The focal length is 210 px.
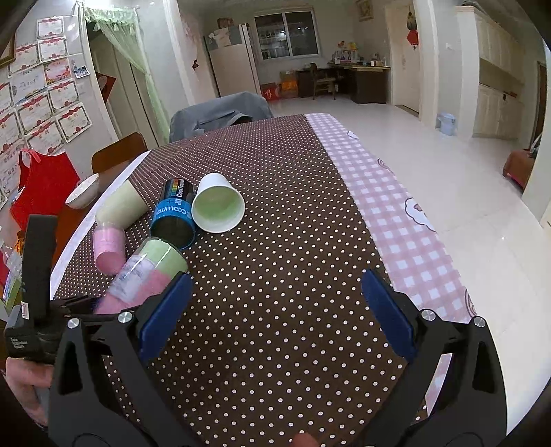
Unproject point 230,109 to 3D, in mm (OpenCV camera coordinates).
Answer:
(-209, -472, 876)

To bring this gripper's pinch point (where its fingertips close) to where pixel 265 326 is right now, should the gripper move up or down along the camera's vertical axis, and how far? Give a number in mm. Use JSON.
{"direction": "down", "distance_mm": 75}

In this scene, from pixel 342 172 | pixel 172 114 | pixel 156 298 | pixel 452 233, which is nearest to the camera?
pixel 156 298

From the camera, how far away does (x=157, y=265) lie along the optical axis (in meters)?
0.197

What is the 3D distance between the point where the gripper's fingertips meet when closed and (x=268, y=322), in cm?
9.3

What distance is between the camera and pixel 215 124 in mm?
882

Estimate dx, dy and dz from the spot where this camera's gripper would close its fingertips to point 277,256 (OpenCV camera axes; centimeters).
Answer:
(0.0, 1.6, 12.0)

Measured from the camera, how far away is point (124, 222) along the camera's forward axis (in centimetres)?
32.4

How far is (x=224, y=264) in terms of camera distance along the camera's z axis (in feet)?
0.833

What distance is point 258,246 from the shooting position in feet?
0.877

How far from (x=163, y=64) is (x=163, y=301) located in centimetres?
253.4

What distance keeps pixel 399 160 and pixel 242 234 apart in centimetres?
192.2

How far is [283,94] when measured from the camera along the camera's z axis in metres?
4.165

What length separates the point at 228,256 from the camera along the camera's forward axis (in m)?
0.263

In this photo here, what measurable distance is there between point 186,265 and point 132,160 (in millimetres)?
747

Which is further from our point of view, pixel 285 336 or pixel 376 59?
pixel 376 59

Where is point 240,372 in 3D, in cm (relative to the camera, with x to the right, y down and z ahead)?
(-3.3, 14.5, 15.1)

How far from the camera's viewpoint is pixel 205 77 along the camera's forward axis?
8.318 feet

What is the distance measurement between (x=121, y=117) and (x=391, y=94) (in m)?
4.150

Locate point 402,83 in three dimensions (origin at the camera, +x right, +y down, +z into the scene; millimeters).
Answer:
(2245, -2311, 2800)

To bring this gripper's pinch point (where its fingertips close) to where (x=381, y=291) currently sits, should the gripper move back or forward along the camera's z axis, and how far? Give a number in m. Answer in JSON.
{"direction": "back", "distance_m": 0.043}

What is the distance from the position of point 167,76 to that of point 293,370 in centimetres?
254.3

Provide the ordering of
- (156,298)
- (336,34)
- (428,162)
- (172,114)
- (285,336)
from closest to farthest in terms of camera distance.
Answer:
(156,298), (285,336), (428,162), (172,114), (336,34)

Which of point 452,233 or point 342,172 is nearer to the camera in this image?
point 342,172

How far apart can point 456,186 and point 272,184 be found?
5.940 feet

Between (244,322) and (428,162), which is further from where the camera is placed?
(428,162)

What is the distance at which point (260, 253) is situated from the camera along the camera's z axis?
0.258m
